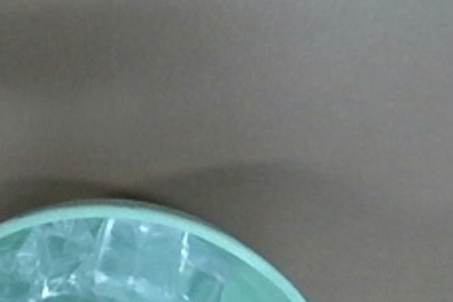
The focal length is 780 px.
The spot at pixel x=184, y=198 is 0.0 inches above the table.
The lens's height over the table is 9.8 inches.
